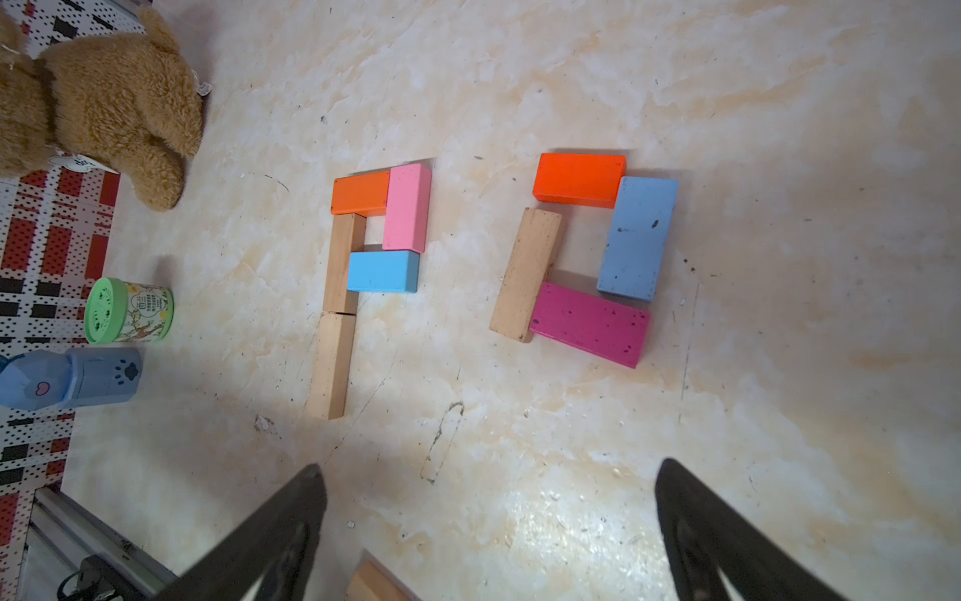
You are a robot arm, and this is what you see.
Q1. I need the offset from my fingertips to the orange block seen at (575, 178) along my own left/right, up/down and forward/back axes.
A1. right by 5.3cm, up by 5.6cm and forward by 14.4cm

Q2. I need the offset from my fingertips to the blue block seen at (645, 195) along my own left/right, up/down and forward/back axes.
A2. right by 8.5cm, up by 5.2cm and forward by 12.1cm

Q3. The magenta block seen at (598, 326): how far in front of the fingers, along the direction the hand points?
A3. approx. 9.3cm

